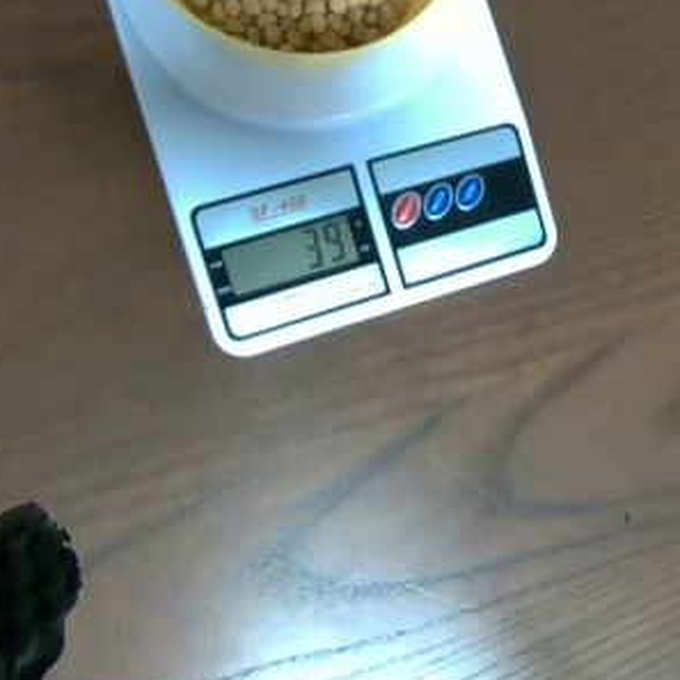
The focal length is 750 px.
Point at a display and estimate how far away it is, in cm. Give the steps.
Pixel: (310, 250)
Endpoints: (230, 274), (353, 237)
Apparent size = sqrt((353 - 230)**2 + (274 - 237)**2) = 128 px
True size ~ 5.1 cm
Depth = focal length * true size / apparent size = 750 * 5.1 / 128 = 29.9 cm
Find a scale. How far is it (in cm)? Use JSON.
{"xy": [356, 218], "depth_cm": 30.7}
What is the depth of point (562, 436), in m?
0.336
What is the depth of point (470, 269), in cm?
31.9
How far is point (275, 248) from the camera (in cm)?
30.0
